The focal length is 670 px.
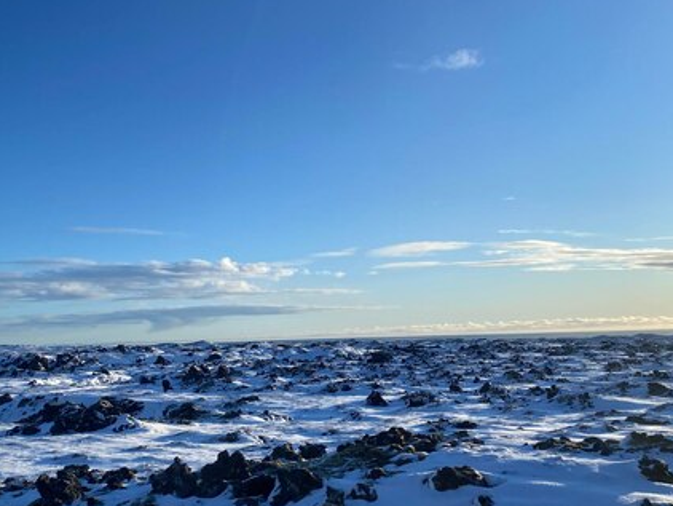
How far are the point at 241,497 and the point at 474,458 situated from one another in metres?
5.20

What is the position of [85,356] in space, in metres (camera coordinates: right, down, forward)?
(-21.58, 8.96, 56.53)

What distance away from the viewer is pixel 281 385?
124ft

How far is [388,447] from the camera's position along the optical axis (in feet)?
54.9

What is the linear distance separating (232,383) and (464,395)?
1362 centimetres

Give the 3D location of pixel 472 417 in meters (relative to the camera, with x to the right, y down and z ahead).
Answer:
(4.99, 6.05, 24.56)

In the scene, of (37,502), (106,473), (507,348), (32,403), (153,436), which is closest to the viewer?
(37,502)

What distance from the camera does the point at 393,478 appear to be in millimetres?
13615

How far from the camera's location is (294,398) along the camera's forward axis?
1287 inches

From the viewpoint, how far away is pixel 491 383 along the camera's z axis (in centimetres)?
3599

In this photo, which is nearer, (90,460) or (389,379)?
(90,460)

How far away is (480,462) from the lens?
47.9ft

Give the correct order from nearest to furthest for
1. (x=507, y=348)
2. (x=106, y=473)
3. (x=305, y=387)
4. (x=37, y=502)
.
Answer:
(x=37, y=502) < (x=106, y=473) < (x=305, y=387) < (x=507, y=348)

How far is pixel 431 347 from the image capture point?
2876 inches

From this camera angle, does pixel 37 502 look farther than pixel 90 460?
No

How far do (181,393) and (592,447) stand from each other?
2495cm

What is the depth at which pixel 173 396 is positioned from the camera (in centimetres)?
3366

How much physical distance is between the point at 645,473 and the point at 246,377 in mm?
31680

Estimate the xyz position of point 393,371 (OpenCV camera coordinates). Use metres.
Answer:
(3.81, 8.03, 45.14)

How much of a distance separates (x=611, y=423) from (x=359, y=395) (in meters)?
14.7

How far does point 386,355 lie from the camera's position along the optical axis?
56.4 metres

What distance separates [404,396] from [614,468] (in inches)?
698

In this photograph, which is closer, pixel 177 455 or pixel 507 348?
pixel 177 455
